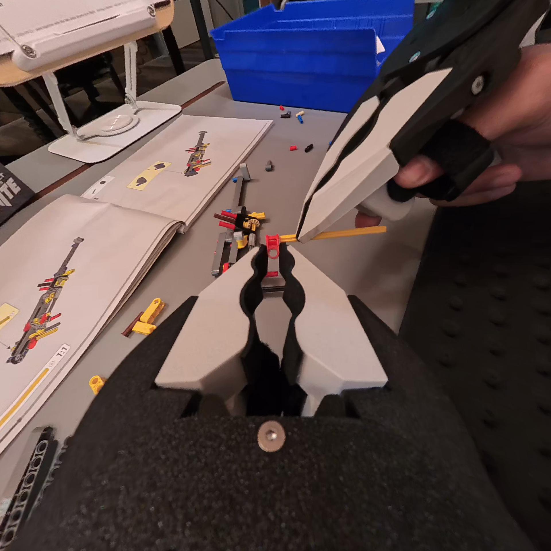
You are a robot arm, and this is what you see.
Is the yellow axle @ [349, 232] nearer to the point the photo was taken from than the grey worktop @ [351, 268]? Yes
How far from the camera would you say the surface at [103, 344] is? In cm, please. About 19.8 cm
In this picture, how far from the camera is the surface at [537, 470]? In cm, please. About 11.2 cm
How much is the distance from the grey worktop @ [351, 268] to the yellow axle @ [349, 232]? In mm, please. About 71 mm
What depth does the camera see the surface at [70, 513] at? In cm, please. About 4.1 cm
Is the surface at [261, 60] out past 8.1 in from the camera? Yes
